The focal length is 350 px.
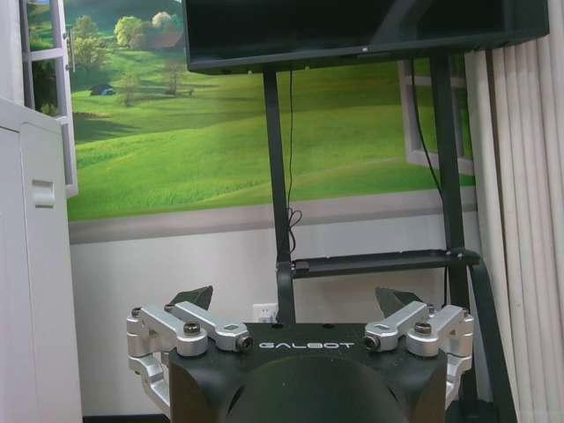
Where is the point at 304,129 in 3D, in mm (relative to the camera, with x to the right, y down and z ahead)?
(94, -292, 1182)

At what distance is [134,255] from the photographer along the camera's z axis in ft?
4.059

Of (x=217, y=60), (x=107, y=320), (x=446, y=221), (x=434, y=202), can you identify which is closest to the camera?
(x=217, y=60)

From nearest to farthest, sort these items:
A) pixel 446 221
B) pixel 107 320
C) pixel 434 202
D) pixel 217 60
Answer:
1. pixel 217 60
2. pixel 446 221
3. pixel 434 202
4. pixel 107 320

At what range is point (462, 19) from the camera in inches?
35.76

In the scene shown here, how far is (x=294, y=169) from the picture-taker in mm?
1186

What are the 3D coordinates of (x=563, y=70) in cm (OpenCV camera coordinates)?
(81.6, -40.9, 97.5)

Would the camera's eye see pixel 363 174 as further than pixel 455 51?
Yes

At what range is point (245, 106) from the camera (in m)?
1.200

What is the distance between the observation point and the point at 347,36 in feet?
3.021

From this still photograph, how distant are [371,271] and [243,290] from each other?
1.644 ft

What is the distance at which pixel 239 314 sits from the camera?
1.204 m

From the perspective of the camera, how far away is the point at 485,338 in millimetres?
879

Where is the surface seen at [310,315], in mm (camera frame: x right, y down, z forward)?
(115, 345, 1182)

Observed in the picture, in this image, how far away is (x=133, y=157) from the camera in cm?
123.5

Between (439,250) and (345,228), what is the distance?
0.302m

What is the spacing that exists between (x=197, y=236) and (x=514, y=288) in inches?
39.39

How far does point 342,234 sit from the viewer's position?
1.175 metres

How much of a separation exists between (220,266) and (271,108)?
1.836 ft

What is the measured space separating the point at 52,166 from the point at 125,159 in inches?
12.05

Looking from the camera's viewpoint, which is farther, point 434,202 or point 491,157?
point 434,202

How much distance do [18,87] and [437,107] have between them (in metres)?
1.389
